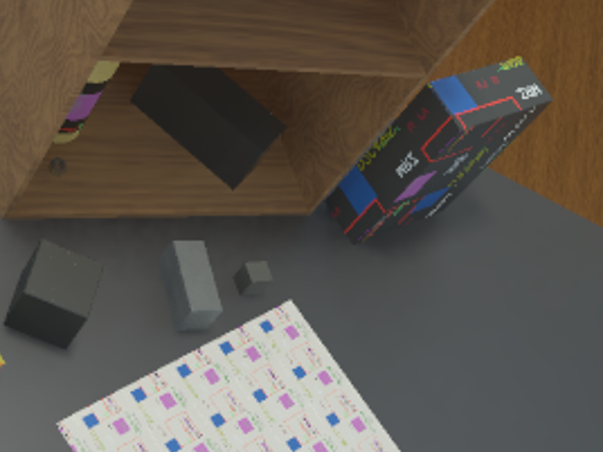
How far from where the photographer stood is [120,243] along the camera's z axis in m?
1.267

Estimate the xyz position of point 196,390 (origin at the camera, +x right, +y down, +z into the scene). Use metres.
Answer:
(-0.097, 0.151, 1.218)

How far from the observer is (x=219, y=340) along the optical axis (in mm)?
1261

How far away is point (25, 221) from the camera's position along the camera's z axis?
1229 mm

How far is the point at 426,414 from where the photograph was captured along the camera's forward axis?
4.372ft

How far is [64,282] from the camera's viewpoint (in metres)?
1.140

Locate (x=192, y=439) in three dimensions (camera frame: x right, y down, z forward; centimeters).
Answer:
(-9.8, 19.2, 118.7)

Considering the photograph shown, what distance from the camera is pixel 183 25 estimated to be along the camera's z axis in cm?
110.9

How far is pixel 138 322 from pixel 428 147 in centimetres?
33.1

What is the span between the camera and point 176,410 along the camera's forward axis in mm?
1196

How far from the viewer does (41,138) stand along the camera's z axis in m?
1.134
